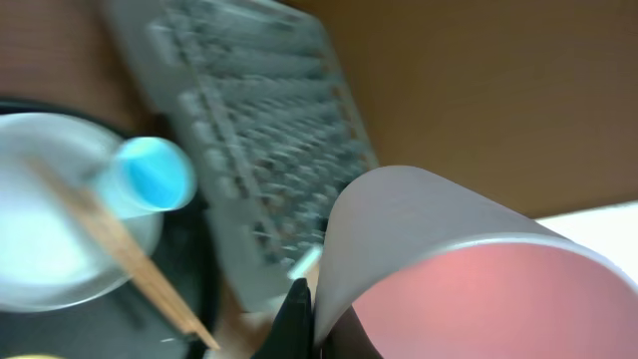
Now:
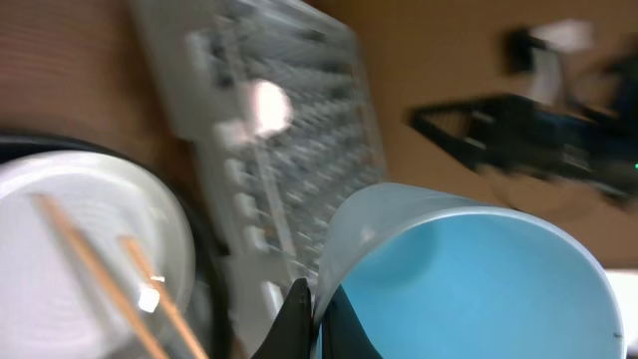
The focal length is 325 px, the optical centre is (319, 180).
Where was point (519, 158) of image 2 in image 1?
moved
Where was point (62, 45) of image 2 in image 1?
[47, 41]
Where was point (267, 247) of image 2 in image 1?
[237, 194]
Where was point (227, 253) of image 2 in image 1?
[207, 206]
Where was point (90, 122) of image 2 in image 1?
[75, 98]
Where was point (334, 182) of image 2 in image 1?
[314, 154]
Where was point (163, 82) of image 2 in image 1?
[136, 68]
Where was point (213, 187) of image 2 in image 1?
[187, 149]
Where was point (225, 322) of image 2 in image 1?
[210, 263]
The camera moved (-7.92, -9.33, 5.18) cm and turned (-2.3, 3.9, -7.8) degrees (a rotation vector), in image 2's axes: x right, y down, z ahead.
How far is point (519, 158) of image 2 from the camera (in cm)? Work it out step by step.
Same point in image 1: it moved, so can't triangulate
Estimated depth ≈ 26.8 cm
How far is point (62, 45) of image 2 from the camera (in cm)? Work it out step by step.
Same point in image 1: (47, 41)
Lens distortion: small
Corrected for the turn = (47, 41) rotated by (2.3, -3.9, 7.8) degrees = (25, -24)
Shift in y = -24 − 45 = -69 px
Pixels from centre = -24 − 180 = -204 px
Depth = (focal length × move down − pixels from centre × move ahead) / shift = (325 × (-9.33) − (-204) × 5.18) / (-69) = (-3032.25 − (-1056.72)) / (-69) = -1975.53 / (-69) = 28.6 cm
